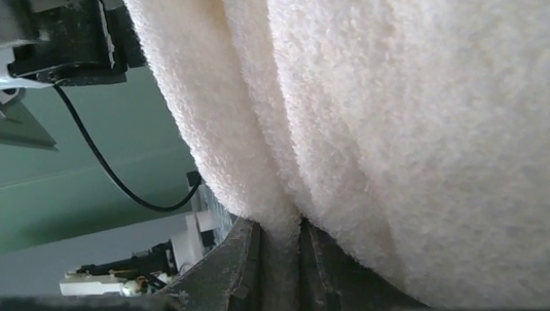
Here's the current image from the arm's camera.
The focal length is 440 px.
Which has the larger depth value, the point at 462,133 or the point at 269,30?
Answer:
The point at 269,30.
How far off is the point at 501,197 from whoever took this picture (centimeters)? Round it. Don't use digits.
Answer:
Seven centimetres.
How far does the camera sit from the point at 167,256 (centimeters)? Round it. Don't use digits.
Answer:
One hundred twenty-six centimetres.
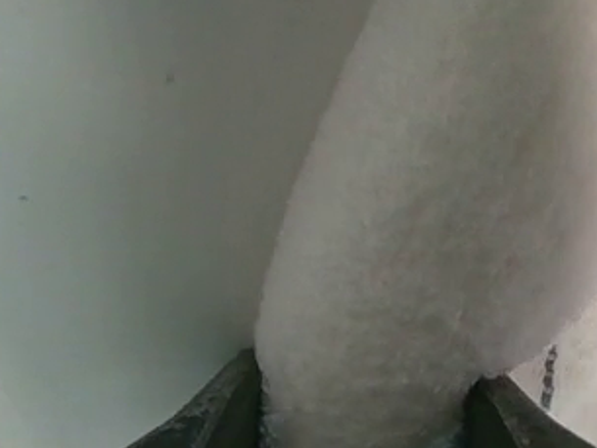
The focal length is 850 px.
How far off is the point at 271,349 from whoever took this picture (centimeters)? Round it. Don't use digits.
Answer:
Thirteen centimetres.
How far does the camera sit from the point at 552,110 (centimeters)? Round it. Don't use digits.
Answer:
Eleven centimetres.
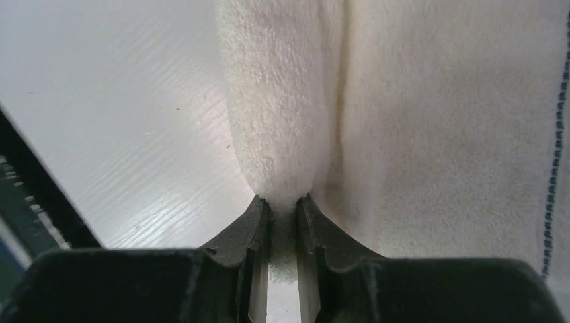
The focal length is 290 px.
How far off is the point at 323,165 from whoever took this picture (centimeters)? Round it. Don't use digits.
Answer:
Thirteen centimetres.
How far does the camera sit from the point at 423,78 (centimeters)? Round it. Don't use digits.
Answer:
Twelve centimetres.
